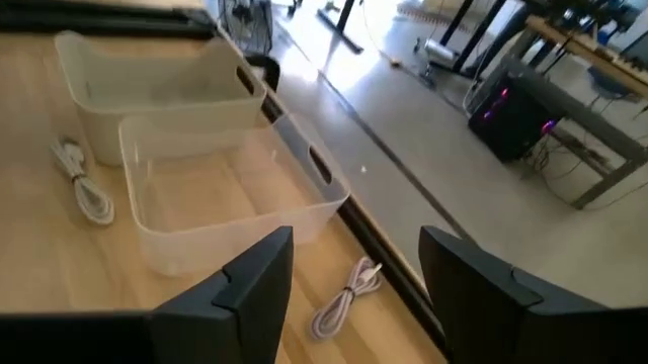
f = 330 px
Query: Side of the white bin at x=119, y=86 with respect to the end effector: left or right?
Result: left
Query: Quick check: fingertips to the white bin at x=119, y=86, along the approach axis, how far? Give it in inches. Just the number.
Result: 13
